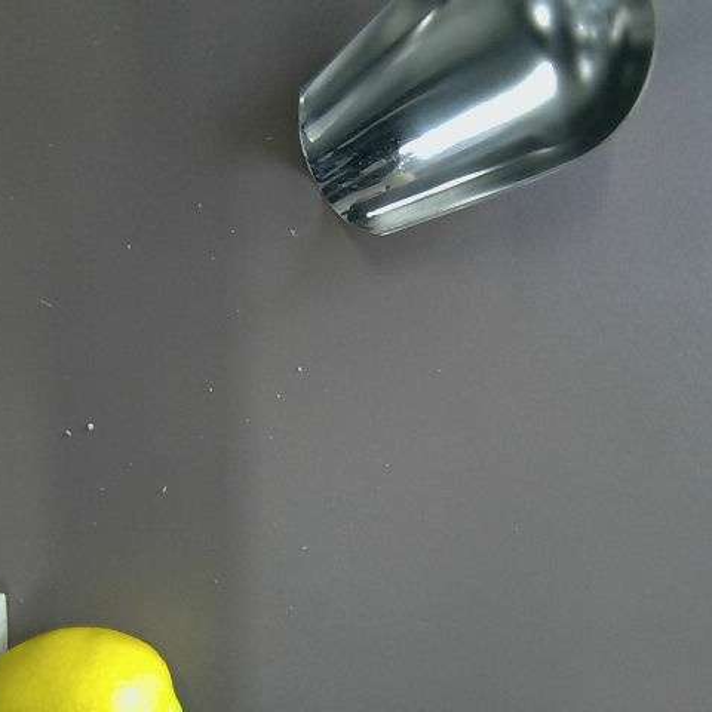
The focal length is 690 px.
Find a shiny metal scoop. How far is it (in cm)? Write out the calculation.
Pixel: (476, 104)
Edges: (298, 117), (625, 117)
Size in the image = 625 - 298 = 327 px
True size ~ 13.6 cm
Depth = focal length * true size / size in the image = 690 * 13.6 / 327 = 28.7 cm
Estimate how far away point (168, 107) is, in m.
0.312
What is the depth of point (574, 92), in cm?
28.3
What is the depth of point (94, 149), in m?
0.314
